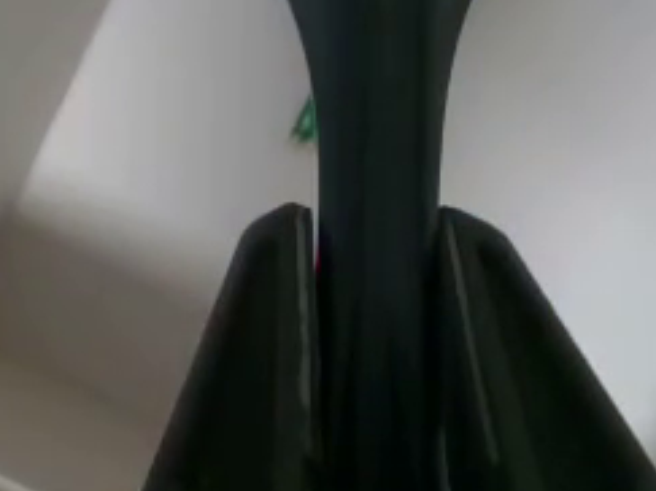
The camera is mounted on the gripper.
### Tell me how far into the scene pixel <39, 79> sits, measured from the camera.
0.368 m

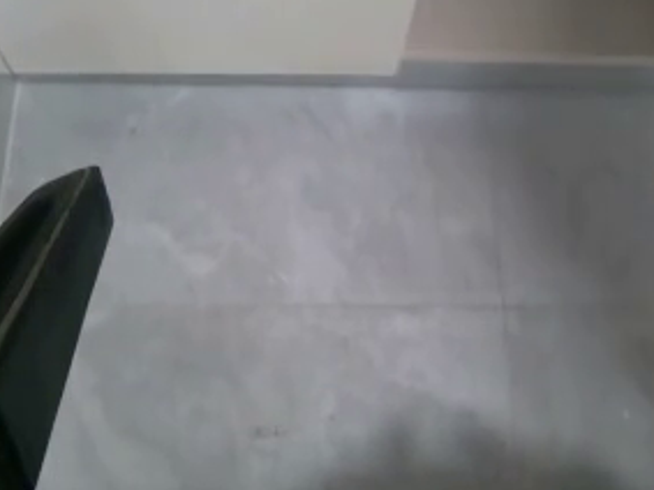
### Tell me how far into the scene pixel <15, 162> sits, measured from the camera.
0.816 m

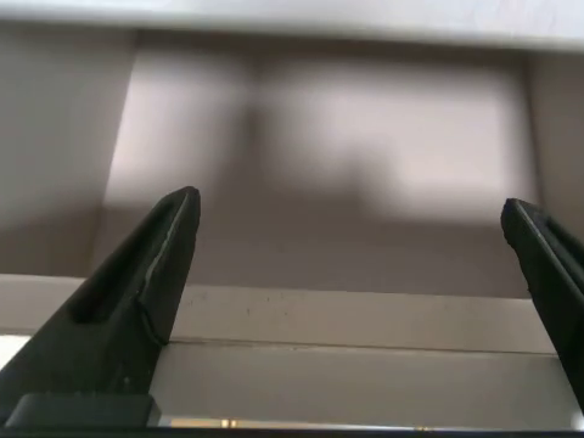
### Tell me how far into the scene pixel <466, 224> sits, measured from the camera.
0.296 m

